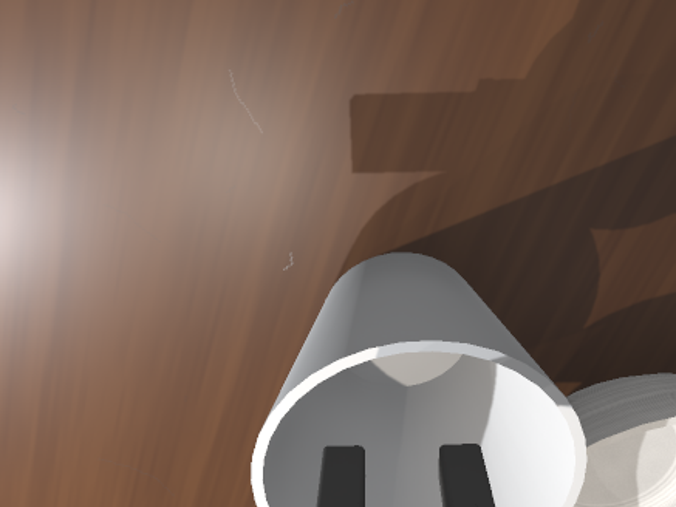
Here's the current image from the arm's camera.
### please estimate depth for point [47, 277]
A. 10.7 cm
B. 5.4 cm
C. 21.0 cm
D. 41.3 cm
C

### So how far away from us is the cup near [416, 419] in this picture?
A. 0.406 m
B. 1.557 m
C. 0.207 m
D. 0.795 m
C

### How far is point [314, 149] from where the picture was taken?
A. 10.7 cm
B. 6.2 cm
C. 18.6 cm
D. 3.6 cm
C

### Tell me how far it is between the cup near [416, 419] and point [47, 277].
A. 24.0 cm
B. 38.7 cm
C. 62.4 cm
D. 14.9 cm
D

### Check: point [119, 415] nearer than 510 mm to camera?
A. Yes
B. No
A

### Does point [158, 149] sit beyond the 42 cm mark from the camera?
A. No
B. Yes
A

